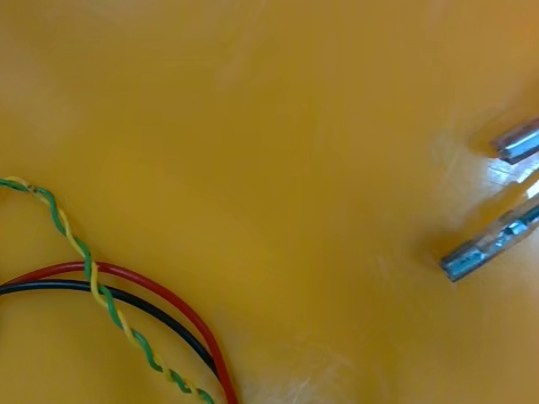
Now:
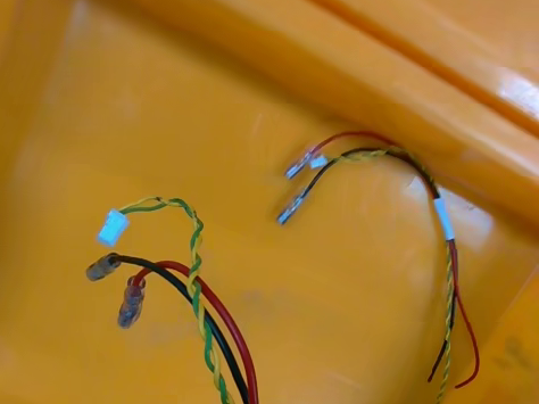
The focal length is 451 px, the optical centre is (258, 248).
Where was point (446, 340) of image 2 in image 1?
out of view
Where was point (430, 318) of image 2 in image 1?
out of view
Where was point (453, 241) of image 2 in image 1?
out of view
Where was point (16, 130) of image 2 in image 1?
out of view
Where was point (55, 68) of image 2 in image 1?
out of view
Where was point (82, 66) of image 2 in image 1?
out of view
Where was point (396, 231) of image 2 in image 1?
out of view
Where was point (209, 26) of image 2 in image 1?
out of view
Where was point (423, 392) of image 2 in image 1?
out of view
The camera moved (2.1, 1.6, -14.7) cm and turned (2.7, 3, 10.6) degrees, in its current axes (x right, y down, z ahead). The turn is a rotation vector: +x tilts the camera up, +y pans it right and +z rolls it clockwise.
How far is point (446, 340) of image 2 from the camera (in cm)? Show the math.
Match in image 1: out of view, so can't triangulate
Estimated depth ≈ 25.0 cm
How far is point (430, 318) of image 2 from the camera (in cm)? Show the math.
Match in image 1: out of view, so can't triangulate
Estimated depth ≈ 25.9 cm
